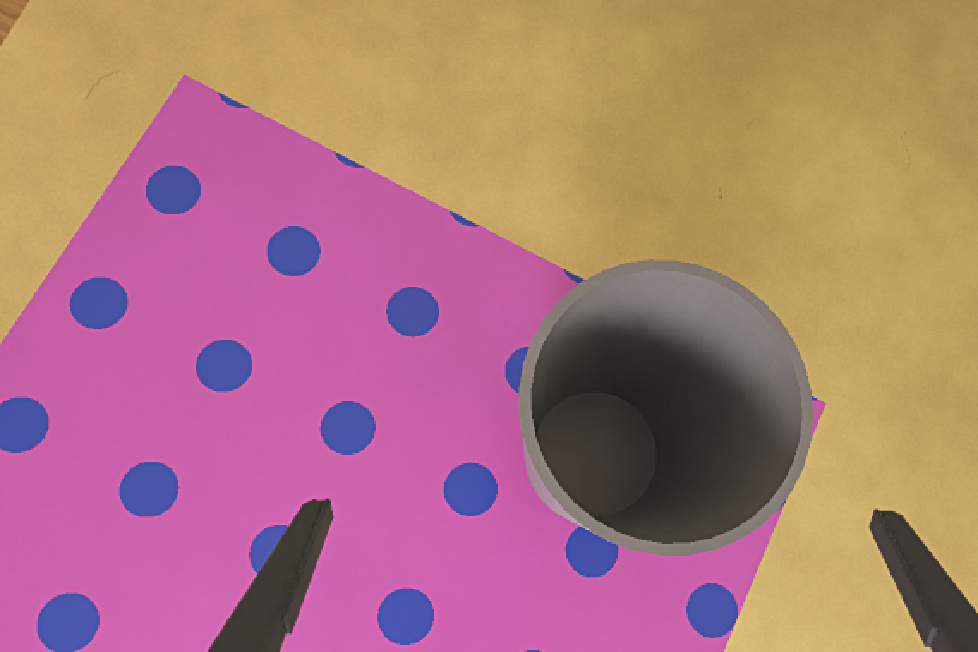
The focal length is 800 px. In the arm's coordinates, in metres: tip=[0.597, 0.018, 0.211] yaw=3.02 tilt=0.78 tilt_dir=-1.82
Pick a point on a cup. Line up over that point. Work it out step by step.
Cup: at (664, 409)
Where the gripper would land if lowered vertically: (528, 532)
Gap right in the picture ~ 0.046 m
Gap up in the picture ~ 0.044 m
Picture right, in the arm's axes = (cos(yaw), sin(yaw)) = (cos(3.02), sin(3.02)) = (-0.993, 0.121)
Picture up, in the arm's axes = (-sin(yaw), cos(yaw)) = (-0.121, -0.993)
Move = gap right * picture right + gap up * picture up = 0.046 * (-0.993, 0.121) + 0.044 * (-0.121, -0.993) = (-0.051, -0.038) m
New position = tip + move = (0.597, 0.018) + (-0.051, -0.038) = (0.546, -0.020) m
Distance to move = sqrt((-0.051)**2 + (-0.038)**2) = 0.064 m
Lined up already (within 0.02 m)? 0.064 >= 0.02, so no
